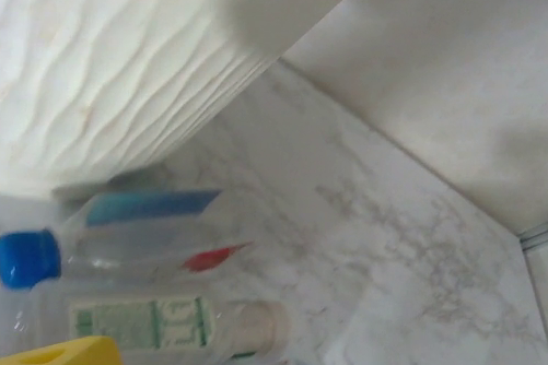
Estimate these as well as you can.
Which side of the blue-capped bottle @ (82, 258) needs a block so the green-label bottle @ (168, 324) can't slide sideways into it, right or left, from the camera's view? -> Right
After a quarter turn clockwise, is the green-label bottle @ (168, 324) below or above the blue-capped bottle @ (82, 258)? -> Below
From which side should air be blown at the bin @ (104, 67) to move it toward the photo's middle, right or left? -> Left
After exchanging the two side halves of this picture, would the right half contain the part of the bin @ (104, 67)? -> Yes
